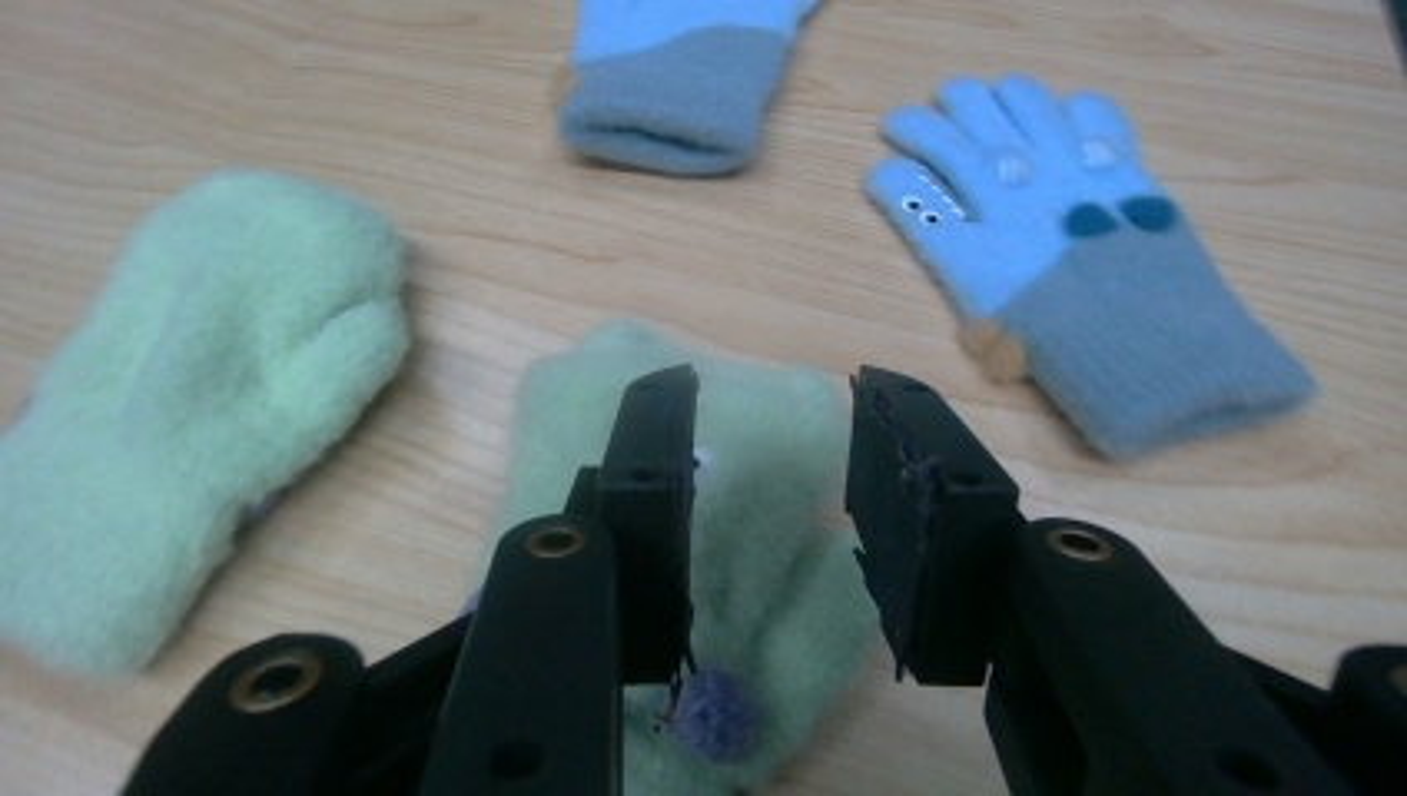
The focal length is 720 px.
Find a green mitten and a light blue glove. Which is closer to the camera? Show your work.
Green mitten: at (784, 608), depth ≈ 12.8 cm
Light blue glove: at (675, 58), depth ≈ 21.9 cm
Compare the depths: 12.8 < 21.9
Closer to the camera: green mitten
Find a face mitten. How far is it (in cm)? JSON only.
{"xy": [227, 359], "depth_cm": 15.0}
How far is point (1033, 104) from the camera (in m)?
0.218
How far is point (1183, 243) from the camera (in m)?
0.182
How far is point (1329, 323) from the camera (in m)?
0.184
